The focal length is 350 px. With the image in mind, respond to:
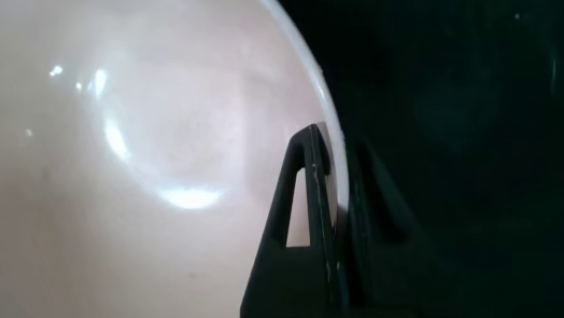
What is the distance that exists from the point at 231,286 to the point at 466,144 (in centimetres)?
12.0

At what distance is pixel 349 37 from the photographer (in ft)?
0.46

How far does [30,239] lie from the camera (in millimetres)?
149

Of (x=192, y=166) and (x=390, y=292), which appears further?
(x=192, y=166)

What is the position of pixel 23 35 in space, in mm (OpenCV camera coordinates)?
(-101, -48, 137)

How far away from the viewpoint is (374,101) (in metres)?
0.15

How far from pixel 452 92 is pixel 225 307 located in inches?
5.19

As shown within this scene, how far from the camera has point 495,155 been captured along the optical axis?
0.504ft

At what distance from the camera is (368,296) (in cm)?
6.8

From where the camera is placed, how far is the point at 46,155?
6.14 inches

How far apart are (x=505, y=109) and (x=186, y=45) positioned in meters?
0.14

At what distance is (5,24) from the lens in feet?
0.44

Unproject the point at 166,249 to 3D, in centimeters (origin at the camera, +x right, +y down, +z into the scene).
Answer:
(-5.2, 4.1, 16.0)

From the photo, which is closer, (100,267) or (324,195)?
(324,195)

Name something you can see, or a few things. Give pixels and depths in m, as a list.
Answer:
- pink bowl [121, 151]: 0.163 m

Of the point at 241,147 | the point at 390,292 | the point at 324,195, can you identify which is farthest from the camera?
the point at 241,147

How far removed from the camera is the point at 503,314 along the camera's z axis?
7.26 inches

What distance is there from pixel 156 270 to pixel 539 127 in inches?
7.10
